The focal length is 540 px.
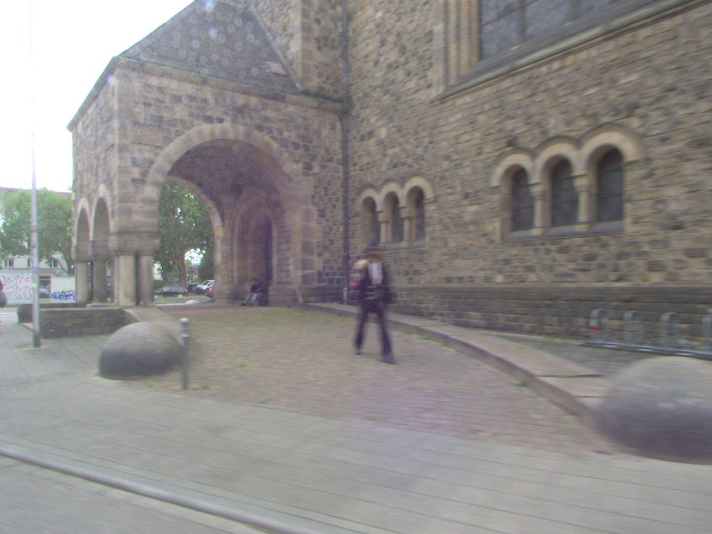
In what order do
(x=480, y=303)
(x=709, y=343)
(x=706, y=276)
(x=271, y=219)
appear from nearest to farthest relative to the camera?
(x=709, y=343) < (x=706, y=276) < (x=480, y=303) < (x=271, y=219)

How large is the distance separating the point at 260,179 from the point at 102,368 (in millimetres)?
11024

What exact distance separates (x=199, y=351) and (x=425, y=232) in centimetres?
785

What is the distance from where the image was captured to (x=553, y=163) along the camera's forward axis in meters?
11.9

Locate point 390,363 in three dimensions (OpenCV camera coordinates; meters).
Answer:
(0.53, 1.47, 8.44)

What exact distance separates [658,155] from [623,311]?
278 centimetres

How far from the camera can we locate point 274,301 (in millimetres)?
17757

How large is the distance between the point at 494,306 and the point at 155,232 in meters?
8.71

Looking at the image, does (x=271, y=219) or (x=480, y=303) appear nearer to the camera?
(x=480, y=303)

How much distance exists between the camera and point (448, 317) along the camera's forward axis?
13771 millimetres

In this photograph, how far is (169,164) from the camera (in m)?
14.1

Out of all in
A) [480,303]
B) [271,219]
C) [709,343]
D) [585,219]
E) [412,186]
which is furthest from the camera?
[271,219]

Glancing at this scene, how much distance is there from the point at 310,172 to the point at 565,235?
8.15 meters

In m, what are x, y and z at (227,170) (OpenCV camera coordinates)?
(-4.52, -3.24, 18.62)

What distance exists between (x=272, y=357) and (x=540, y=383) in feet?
14.3

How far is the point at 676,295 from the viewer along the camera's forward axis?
960cm

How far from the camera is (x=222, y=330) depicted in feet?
38.0

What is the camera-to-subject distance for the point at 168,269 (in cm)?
7619

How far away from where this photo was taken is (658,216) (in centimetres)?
1003

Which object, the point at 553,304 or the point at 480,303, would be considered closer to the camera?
the point at 553,304

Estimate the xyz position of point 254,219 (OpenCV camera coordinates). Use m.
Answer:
(-3.83, -1.71, 20.09)

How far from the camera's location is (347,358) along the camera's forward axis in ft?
28.8

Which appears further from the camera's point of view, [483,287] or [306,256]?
[306,256]
